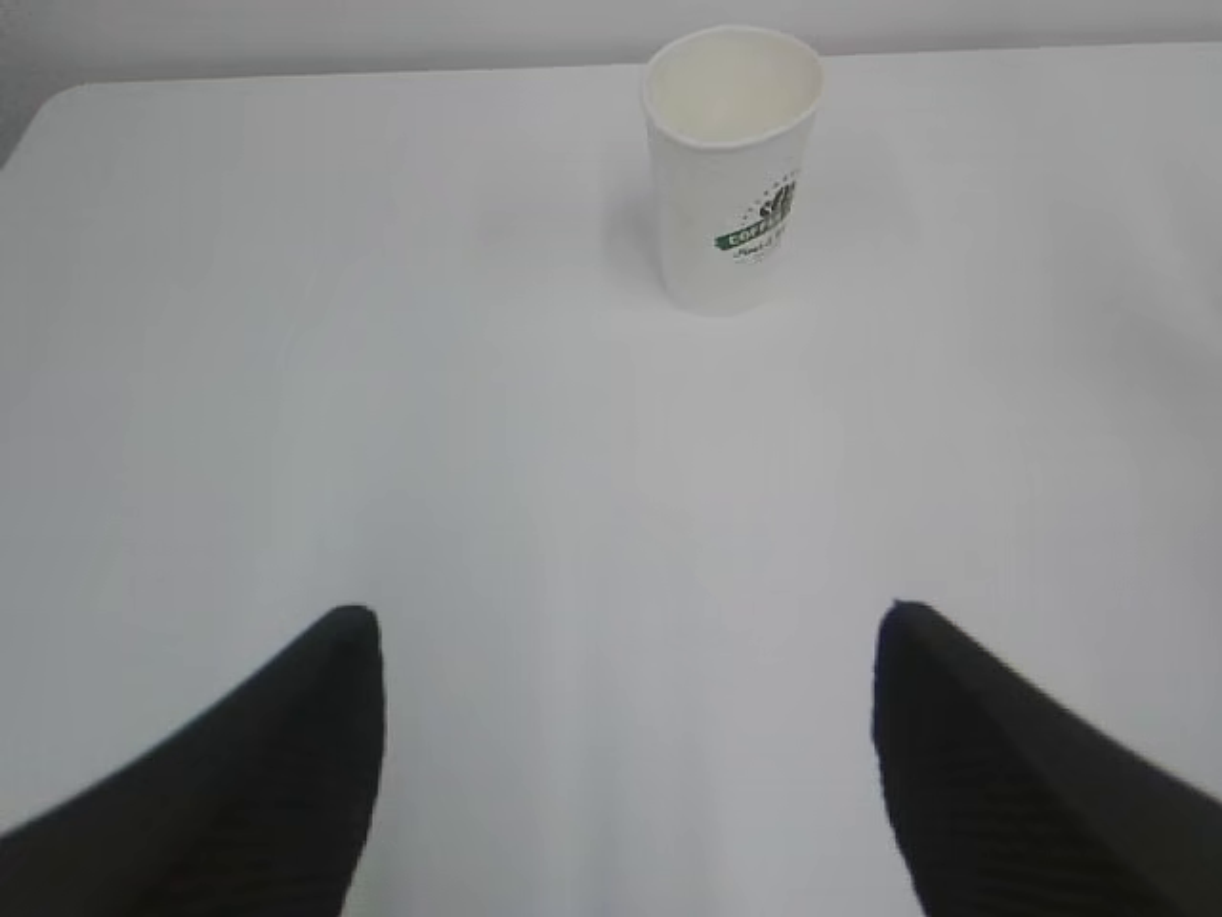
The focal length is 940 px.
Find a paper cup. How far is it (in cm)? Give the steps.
Location: (732, 90)
Edge pixels: (653, 170), (799, 170)
Apparent span = 799 - 653 = 146 px
Real span ≈ 6.5 cm
Depth = focal length · real span / apparent span = 940 · 6.5 / 146 = 41.8 cm
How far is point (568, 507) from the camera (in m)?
0.416
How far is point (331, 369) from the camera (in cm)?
47.1
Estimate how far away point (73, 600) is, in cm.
39.5
